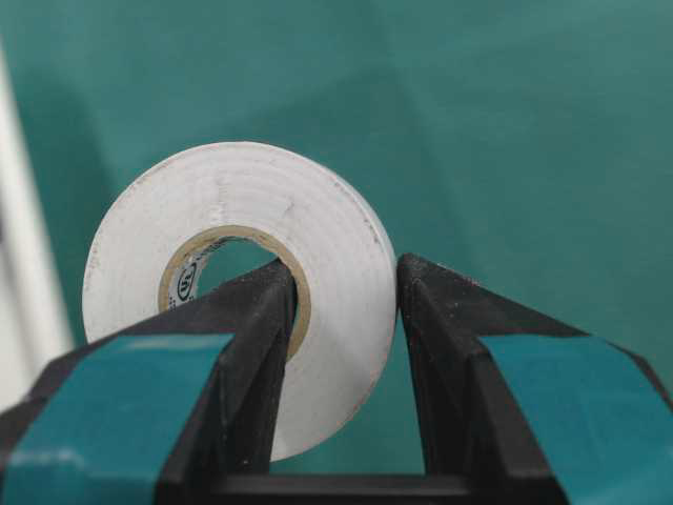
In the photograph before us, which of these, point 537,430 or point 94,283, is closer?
point 537,430

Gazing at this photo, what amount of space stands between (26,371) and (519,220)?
0.20 metres

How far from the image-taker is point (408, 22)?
0.26 meters

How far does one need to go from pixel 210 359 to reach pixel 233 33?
8.57 inches

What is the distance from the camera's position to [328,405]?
142mm

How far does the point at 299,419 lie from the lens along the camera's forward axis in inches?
5.62

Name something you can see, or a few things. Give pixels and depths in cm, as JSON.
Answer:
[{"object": "white tape roll", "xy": [342, 300], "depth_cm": 13.9}]

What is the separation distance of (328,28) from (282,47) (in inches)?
0.79

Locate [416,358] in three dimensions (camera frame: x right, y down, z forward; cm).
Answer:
(1.8, 2.3, 13.7)

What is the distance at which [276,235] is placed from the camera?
0.458 feet

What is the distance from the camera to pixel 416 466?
0.752ft

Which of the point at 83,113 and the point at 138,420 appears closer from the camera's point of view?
the point at 138,420

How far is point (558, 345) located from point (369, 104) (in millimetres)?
182

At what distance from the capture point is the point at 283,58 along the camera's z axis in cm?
27.0

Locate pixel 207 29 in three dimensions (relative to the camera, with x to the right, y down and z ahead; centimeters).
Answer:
(-5.0, -9.1, 27.9)

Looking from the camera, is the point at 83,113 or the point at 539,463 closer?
the point at 539,463

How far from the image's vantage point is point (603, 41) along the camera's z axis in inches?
9.71

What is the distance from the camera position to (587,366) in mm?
84
